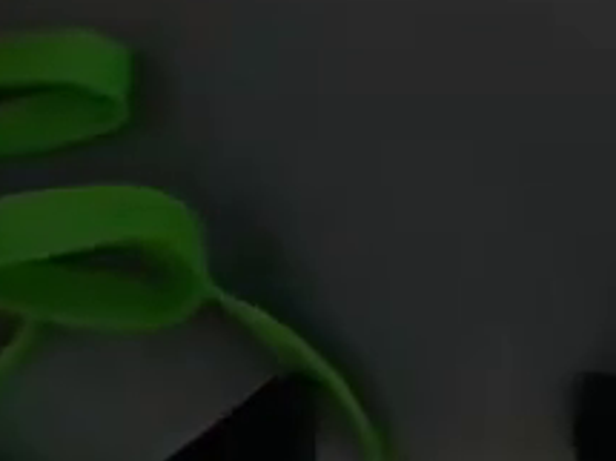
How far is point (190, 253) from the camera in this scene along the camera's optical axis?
102mm

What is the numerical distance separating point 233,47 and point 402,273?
0.030 m

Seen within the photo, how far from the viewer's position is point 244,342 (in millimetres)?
109

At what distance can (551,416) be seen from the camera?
106mm

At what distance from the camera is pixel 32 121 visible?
102 millimetres

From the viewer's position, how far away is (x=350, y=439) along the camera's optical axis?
0.111 metres

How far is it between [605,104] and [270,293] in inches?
1.65

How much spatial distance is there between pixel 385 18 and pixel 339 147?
0.014m

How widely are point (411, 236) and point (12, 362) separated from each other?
5.0cm

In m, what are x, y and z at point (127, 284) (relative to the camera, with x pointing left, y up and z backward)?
(0.020, -0.006, -0.106)

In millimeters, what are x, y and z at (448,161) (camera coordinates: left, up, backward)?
(-15, 7, -98)

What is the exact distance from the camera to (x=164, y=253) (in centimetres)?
10.3

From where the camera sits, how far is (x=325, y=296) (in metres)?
0.105

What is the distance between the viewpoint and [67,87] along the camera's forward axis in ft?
0.324

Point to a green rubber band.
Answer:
(38, 273)
